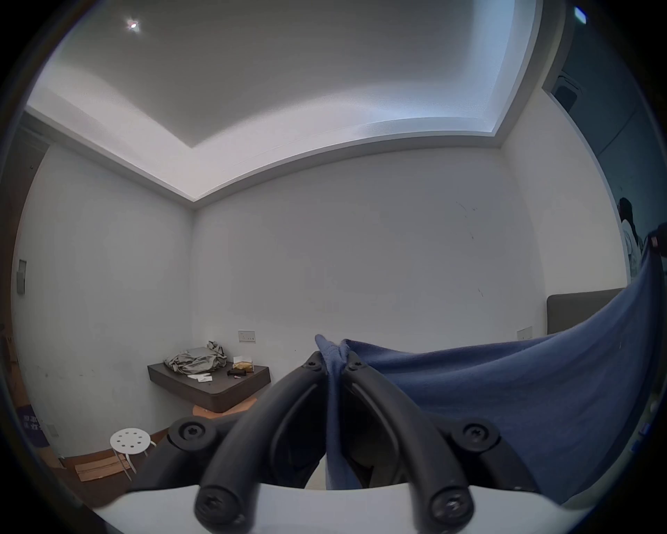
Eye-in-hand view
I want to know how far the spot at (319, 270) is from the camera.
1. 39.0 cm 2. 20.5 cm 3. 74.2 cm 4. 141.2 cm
4
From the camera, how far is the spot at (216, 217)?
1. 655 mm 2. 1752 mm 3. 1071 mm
2
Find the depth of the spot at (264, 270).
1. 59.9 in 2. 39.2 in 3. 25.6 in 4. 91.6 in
1
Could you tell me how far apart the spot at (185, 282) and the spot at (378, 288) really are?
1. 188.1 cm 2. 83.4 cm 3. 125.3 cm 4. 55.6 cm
1
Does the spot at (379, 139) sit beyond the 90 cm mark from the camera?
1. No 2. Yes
2
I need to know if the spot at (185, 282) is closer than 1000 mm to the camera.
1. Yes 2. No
2
